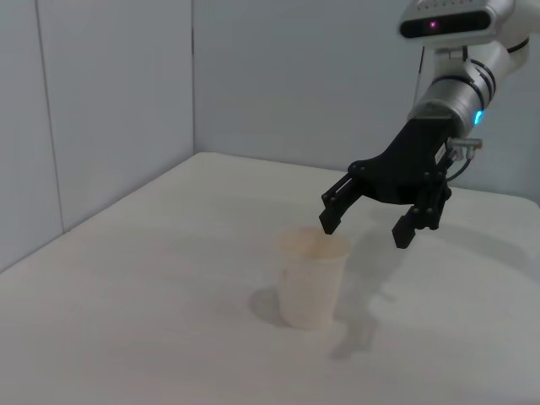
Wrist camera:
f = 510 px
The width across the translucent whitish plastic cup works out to 5.6 centimetres.
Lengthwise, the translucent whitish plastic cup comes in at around 9.8 centimetres.
